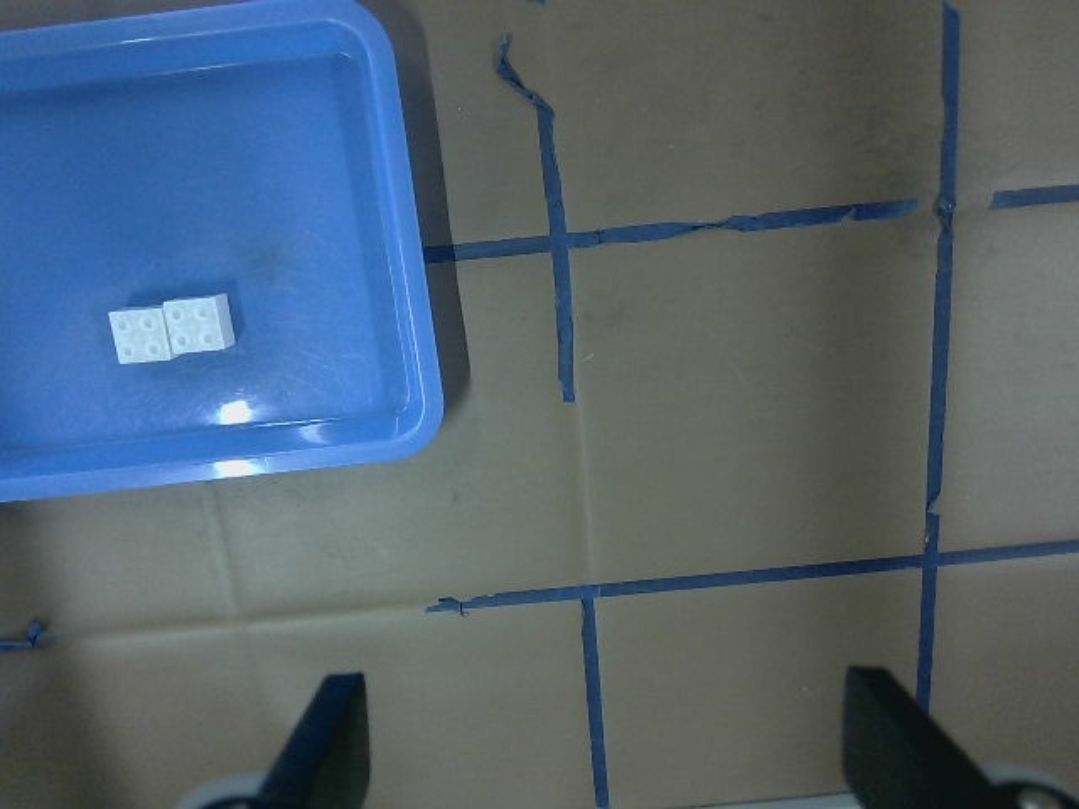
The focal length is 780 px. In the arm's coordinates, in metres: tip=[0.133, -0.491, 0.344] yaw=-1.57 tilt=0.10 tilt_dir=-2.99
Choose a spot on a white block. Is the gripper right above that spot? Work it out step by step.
White block: pixel (199, 321)
Where the gripper would land: (557, 388)
Gap right in the picture ~ -0.214 m
Gap up in the picture ~ 0.050 m
Picture right, in the arm's axes = (cos(yaw), sin(yaw)) = (cos(-1.57), sin(-1.57)) = (0.001, -1.000)
Picture up, in the arm's axes = (-sin(yaw), cos(yaw)) = (1.000, 0.001)
Move = gap right * picture right + gap up * picture up = -0.214 * (0.001, -1.000) + 0.050 * (1.000, 0.001) = (0.050, 0.214) m
Target = tip + move = (0.133, -0.491) + (0.050, 0.214) = (0.183, -0.277) m
Length of the move = sqrt(0.050**2 + 0.214**2) = 0.220 m
Lined up (within 0.02 m)? 0.220 >= 0.02, so no
